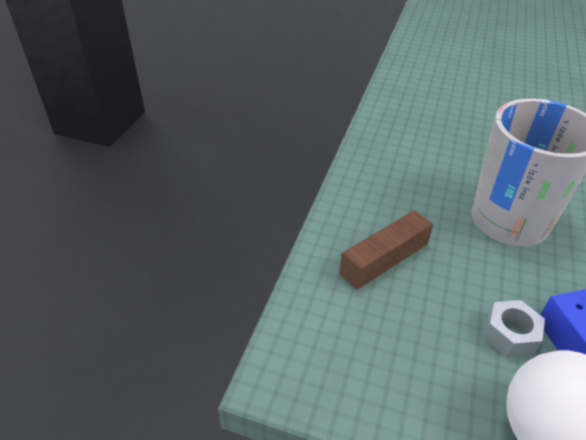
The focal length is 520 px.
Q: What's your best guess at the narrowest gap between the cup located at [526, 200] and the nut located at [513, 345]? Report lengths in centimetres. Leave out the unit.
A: 6.9
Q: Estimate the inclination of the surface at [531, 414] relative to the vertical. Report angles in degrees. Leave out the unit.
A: 24
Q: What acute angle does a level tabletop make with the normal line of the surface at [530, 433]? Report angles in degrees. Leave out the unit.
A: 7
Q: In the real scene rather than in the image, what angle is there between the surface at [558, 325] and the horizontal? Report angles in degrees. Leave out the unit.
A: 90
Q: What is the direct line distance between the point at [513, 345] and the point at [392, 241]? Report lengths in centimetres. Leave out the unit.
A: 10.5
